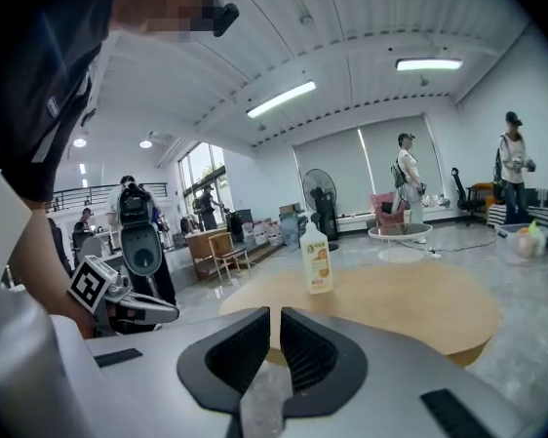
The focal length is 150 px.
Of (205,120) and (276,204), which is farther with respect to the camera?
(276,204)

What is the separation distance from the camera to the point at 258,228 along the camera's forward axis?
3523 millimetres

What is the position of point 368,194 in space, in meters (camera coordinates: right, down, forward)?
(2.279, -0.632, 3.228)

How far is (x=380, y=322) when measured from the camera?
272 mm

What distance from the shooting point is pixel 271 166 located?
13.695 ft

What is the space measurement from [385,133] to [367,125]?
484mm

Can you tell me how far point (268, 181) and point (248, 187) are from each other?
2.501 ft

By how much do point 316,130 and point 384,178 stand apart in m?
2.040

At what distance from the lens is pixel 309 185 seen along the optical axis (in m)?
2.580

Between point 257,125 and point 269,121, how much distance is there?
29.5cm

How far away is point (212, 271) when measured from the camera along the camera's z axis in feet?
7.106

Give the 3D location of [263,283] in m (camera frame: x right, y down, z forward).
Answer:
(-0.049, 0.303, 0.651)

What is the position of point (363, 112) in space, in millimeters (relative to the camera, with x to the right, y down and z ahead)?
(2089, -2582, 2835)

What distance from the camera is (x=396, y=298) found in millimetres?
332

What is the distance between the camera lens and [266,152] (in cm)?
417.0

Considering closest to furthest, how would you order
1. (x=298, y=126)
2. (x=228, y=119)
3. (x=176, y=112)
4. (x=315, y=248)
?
(x=315, y=248) → (x=176, y=112) → (x=228, y=119) → (x=298, y=126)

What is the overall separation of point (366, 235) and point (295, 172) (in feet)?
7.773

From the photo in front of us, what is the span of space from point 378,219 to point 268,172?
10.198ft

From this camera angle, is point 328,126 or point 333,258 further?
point 328,126

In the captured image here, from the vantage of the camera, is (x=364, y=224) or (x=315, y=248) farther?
(x=364, y=224)

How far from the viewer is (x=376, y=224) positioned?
2.884 m

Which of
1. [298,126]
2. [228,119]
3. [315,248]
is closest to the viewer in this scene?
[315,248]

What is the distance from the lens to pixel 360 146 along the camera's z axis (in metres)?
3.166
